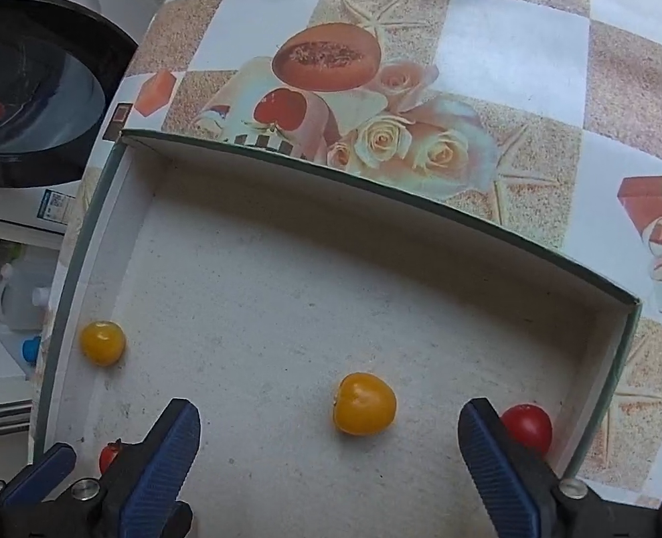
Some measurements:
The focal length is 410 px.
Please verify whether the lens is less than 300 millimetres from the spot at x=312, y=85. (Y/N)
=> Y
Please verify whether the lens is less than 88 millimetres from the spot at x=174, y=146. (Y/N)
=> N
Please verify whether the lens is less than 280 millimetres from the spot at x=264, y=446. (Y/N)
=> Y
